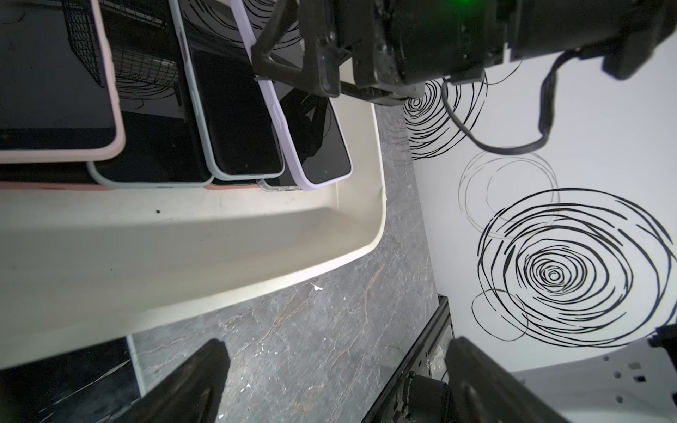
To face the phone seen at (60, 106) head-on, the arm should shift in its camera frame up.
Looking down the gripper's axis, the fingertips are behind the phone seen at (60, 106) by 8 centimeters.
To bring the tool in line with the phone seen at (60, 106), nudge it left.
